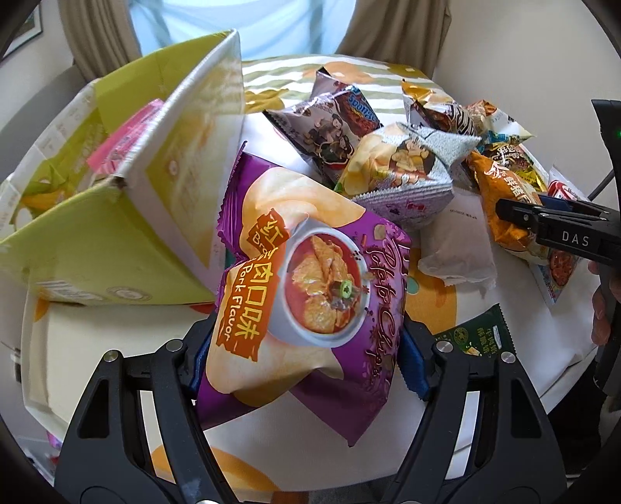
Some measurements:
Query: How much farther from the camera is the cloth-covered bench seen at [117, 341] than the surface at [445, 347] (inches)? Leave out the unit.
Result: 3.3
Query: What is the distance between the camera and the purple chip bag seen at [307, 279] (inches)? Leave out the unit.
Result: 2.9
Query: Estimate the camera's range to the surface at [283, 242]. Measure in inches. Leave out the unit.
Result: 3.1
Query: Estimate the distance between the camera and the surface at [371, 235]. Measure in inches. Leave out the unit.
Result: 3.6
Query: nearer the camera? the surface at [264, 224] or the surface at [443, 400]
Result: surface at [443, 400]
